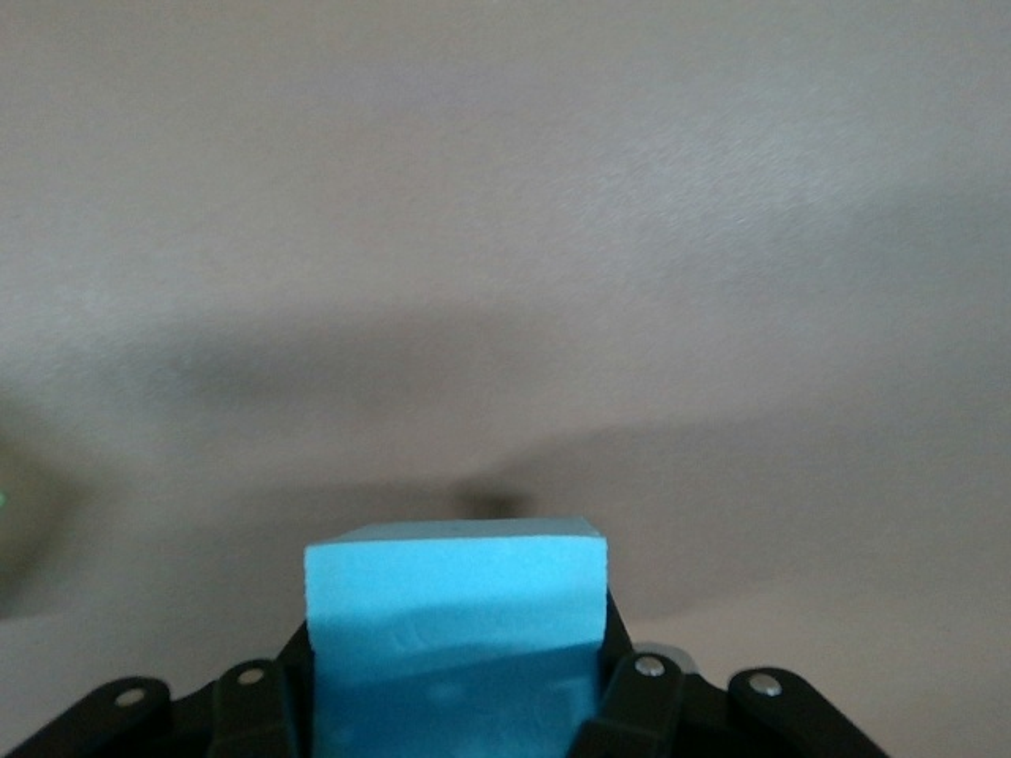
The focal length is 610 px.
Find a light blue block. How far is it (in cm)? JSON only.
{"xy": [458, 630], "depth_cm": 12.3}
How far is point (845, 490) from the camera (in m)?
0.22
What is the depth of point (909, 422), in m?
0.21
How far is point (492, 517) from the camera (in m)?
0.22
